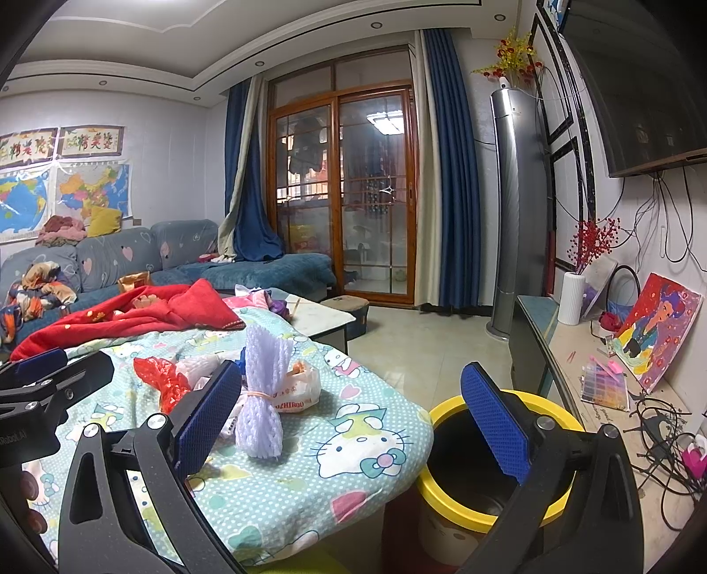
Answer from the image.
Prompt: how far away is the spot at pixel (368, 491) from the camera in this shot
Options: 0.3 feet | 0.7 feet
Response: 0.7 feet

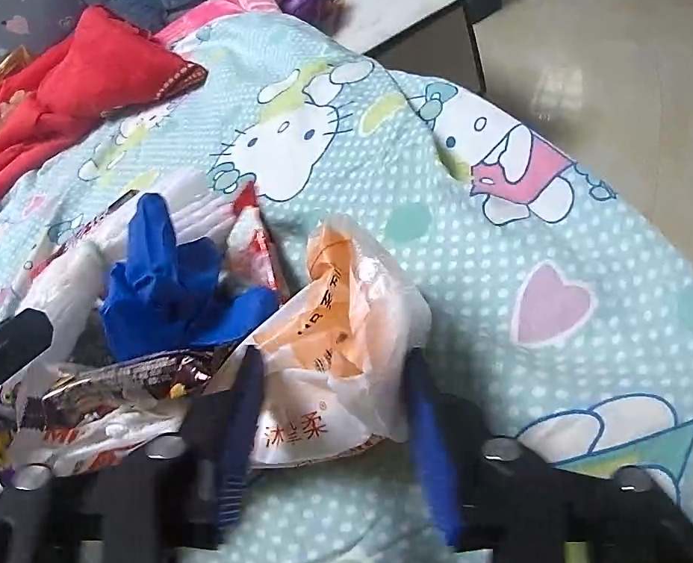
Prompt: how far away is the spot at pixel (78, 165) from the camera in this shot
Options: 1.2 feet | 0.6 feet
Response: 1.2 feet

